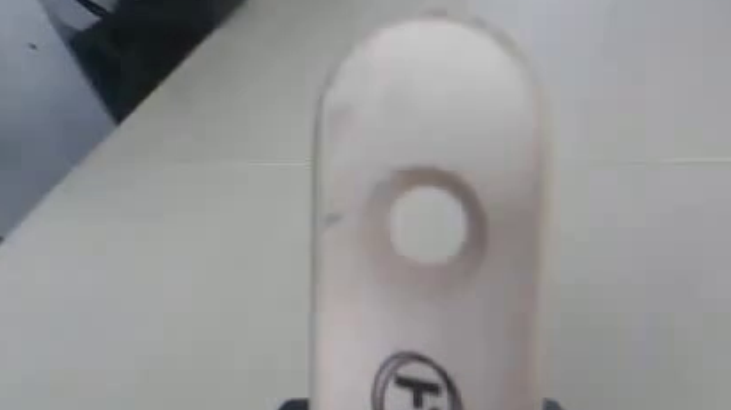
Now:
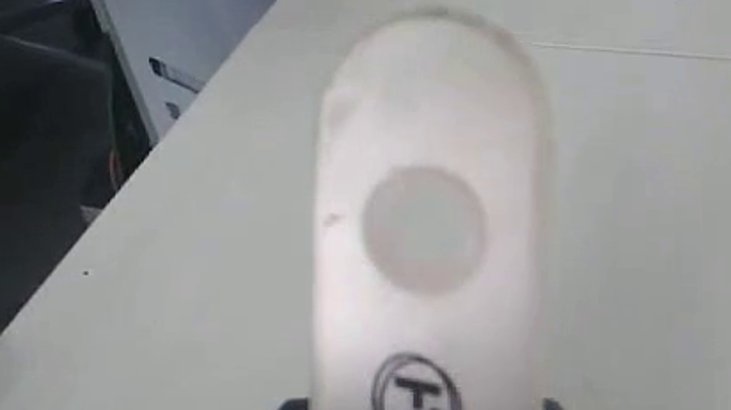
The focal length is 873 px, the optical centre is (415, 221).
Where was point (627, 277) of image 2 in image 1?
hidden
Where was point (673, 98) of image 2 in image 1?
hidden
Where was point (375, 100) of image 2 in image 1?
moved
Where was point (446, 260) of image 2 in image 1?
moved
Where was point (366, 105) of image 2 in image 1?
moved
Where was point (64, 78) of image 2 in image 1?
out of view
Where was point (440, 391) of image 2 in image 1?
moved
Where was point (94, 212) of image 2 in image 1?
out of view
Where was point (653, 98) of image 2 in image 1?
hidden
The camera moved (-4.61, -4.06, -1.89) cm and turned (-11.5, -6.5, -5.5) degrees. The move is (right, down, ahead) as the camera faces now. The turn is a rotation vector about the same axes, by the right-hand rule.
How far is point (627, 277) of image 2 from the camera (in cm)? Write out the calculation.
Same point in image 1: hidden, so can't triangulate
Estimated depth ~ 43.8 cm
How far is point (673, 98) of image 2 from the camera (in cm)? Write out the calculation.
Same point in image 1: hidden, so can't triangulate
Estimated depth ~ 54.9 cm
